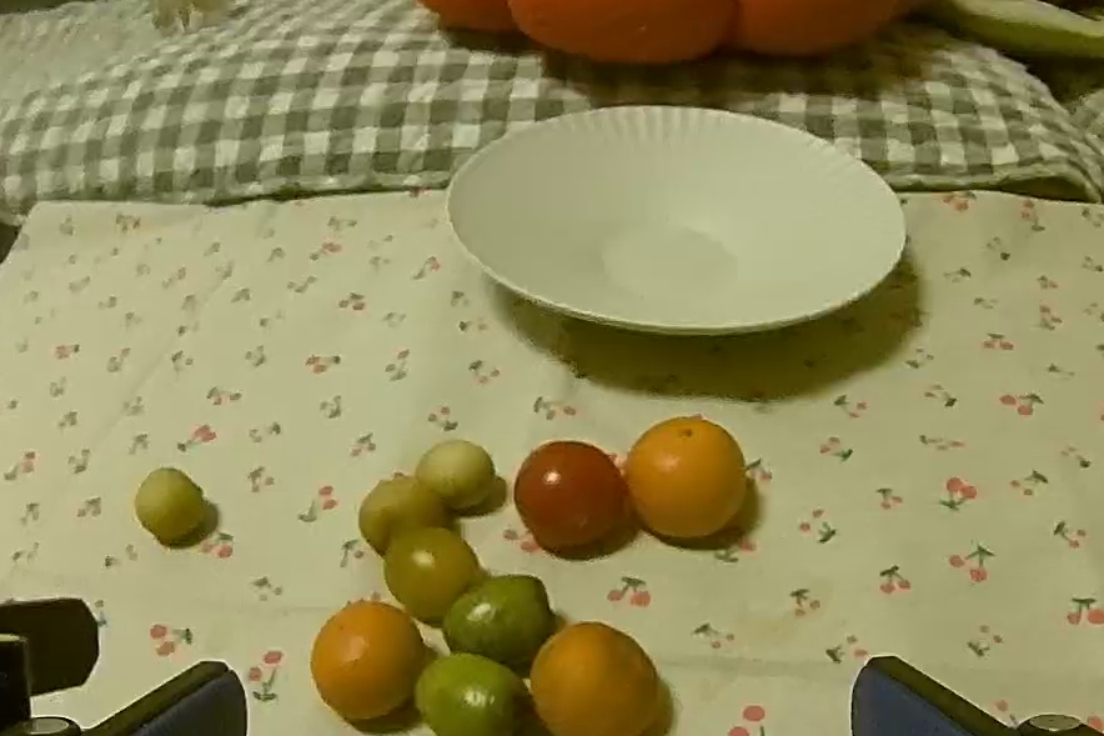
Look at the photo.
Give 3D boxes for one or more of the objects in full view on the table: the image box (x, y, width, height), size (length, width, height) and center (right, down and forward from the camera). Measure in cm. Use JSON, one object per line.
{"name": "orange fruit", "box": [310, 600, 116, 122], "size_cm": [3.2, 2.5, 2.5], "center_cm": [-5.2, 8.6, 25.1]}
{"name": "orange fruit", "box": [624, 416, 124, 124], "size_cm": [3.6, 2.9, 2.9], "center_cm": [4.4, 3.8, 30.1]}
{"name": "red tomato", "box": [513, 441, 116, 110], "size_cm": [3.5, 2.6, 2.4], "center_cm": [0.6, 4.3, 30.3]}
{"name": "green fruit", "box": [358, 474, 89, 81], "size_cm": [2.7, 1.4, 2.1], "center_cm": [-4.9, 5.1, 30.3]}
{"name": "green fruit", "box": [415, 439, 80, 73], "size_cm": [2.4, 1.7, 1.8], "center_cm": [-3.3, 3.9, 31.9]}

